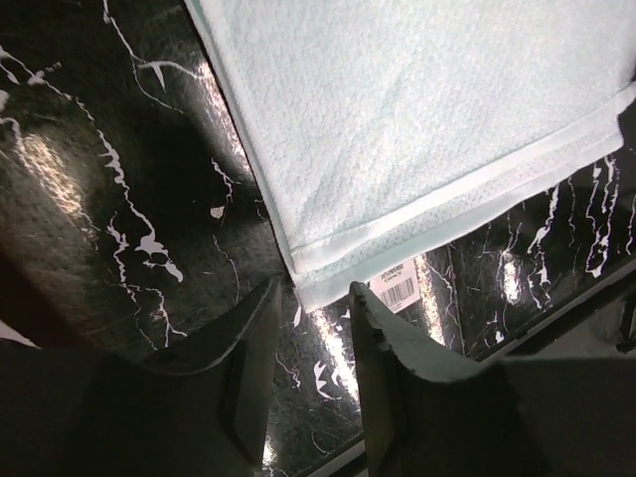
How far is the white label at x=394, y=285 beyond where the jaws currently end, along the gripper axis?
about 47 mm
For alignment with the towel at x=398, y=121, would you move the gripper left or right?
right
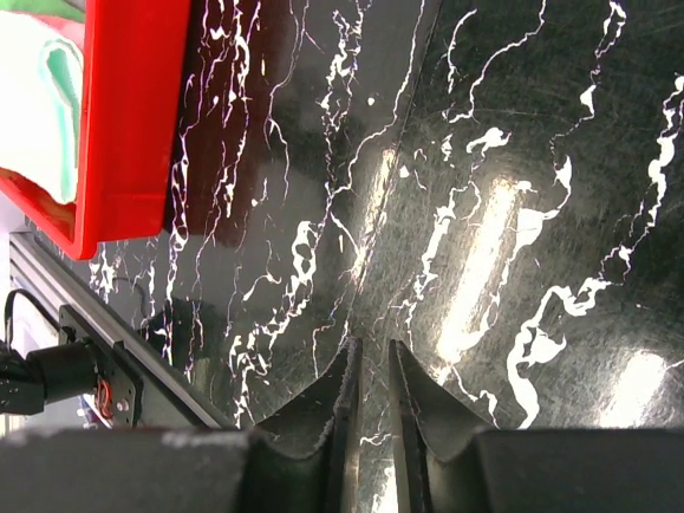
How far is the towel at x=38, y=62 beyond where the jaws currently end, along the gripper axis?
about 265 mm
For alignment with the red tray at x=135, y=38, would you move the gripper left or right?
left
